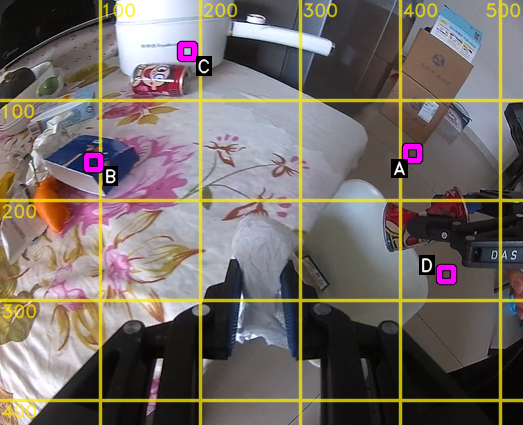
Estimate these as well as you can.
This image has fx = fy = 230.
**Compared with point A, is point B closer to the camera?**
Yes

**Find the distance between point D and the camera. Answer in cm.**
59.2 cm

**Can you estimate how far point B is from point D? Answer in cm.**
96.8 cm

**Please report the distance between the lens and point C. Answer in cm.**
28.3 cm

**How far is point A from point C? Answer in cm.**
109.5 cm

